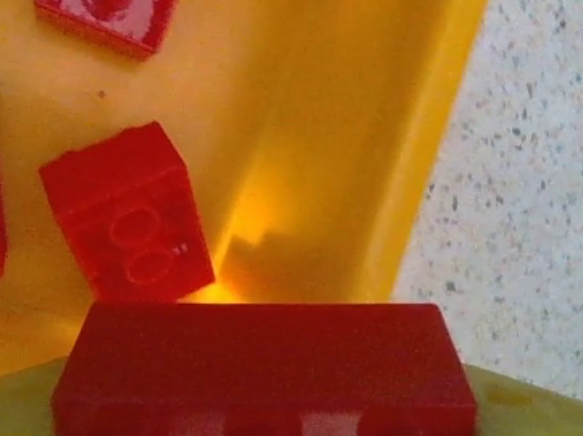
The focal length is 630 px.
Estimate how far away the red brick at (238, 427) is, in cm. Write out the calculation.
Actual span ≈ 4.8 cm
Endpoints: (54, 427), (475, 427)
Apparent span = 475 − 54 = 421 px
Depth = focal length × actual span / apparent span = 630 × 4.8 / 421 = 7.2 cm
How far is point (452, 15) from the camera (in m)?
0.122
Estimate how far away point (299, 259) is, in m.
0.142
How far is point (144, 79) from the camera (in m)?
0.178
